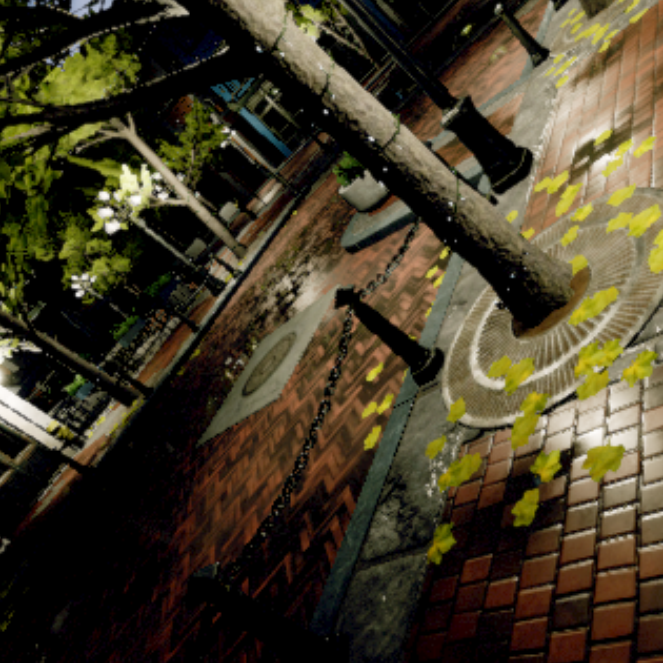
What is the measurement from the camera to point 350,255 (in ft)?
32.4

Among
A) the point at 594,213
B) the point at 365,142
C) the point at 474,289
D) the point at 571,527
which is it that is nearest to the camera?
the point at 571,527

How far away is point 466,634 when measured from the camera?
111 inches

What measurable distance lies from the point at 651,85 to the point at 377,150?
287 centimetres

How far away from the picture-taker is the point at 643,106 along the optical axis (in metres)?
4.80

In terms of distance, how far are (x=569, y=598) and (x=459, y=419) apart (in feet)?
5.01

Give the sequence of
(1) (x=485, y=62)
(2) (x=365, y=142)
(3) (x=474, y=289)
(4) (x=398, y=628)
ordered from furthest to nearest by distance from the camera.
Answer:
1. (1) (x=485, y=62)
2. (3) (x=474, y=289)
3. (2) (x=365, y=142)
4. (4) (x=398, y=628)

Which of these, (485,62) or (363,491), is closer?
(363,491)

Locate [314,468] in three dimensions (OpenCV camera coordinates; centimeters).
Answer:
(-10, 110, 565)

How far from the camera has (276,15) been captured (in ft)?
10.9

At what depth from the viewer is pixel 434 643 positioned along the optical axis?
2.96 metres

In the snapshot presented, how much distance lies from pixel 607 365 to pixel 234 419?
20.3 ft

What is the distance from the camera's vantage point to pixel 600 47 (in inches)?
260

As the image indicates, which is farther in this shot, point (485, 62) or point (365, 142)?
point (485, 62)

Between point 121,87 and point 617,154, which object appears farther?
point 121,87

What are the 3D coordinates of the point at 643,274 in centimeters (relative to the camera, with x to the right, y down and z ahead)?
(165, -30, 334)

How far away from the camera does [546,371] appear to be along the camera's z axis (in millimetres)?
3513

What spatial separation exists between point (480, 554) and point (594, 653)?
2.80 feet

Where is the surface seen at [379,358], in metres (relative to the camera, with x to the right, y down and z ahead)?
(0.46, 0.24, 6.11)

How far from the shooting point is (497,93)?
873cm

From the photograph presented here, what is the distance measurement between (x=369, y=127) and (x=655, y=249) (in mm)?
1660

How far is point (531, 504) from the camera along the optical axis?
294cm

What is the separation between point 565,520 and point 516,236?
1691 millimetres
